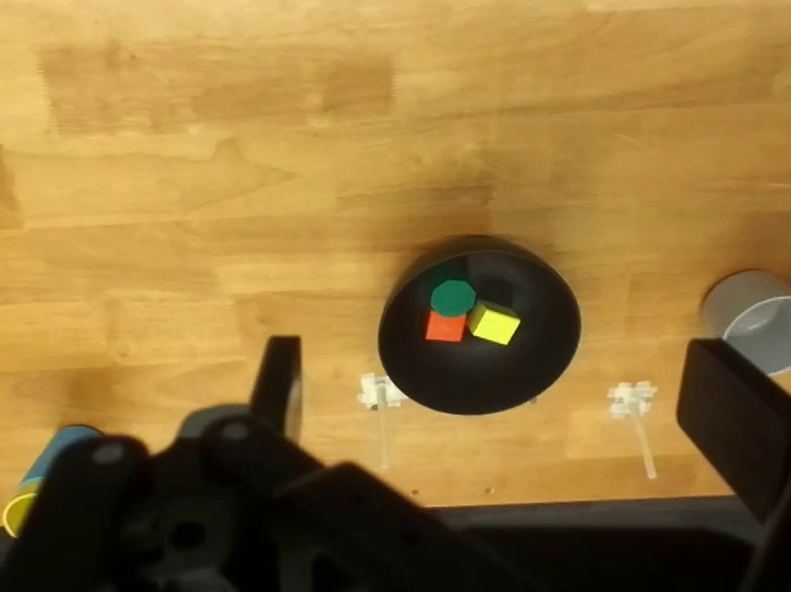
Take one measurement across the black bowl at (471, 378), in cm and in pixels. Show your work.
Actual span ~ 17.7 cm
Edge pixels: (398, 283), (558, 376)
Span in the image = sqrt((558 - 398)**2 + (376 - 283)**2) = 185 px
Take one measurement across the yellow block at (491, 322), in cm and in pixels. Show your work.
Actual span ~ 4.2 cm
Edge pixels: (470, 315), (515, 330)
Span in the image = sqrt((515 - 470)**2 + (330 - 315)**2) = 47 px
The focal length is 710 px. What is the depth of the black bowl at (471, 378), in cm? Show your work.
Depth = focal length * actual span / span in the image = 710 * 17.7 / 185 = 67.9 cm
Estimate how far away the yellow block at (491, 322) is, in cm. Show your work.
Depth = focal length * actual span / span in the image = 710 * 4.2 / 47 = 63.4 cm
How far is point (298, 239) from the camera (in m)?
0.623
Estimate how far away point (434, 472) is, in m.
0.772
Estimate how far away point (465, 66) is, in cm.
54.5
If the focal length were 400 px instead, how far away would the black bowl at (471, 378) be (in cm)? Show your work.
Depth = focal length * actual span / span in the image = 400 * 17.7 / 185 = 38.3 cm
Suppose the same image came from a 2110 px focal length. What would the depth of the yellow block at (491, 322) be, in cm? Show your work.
Depth = focal length * actual span / span in the image = 2110 * 4.2 / 47 = 188.6 cm
